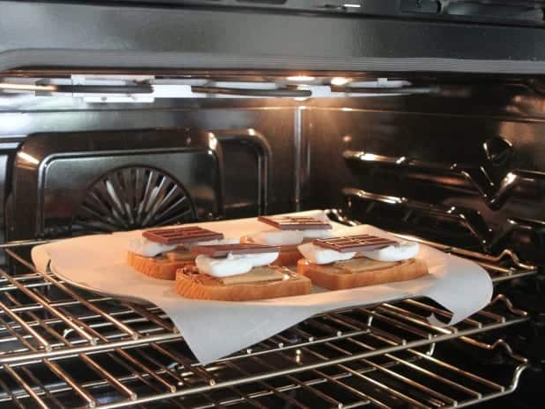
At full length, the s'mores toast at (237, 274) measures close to 11.8 cm.
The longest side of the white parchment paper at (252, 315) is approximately 40.9 cm.
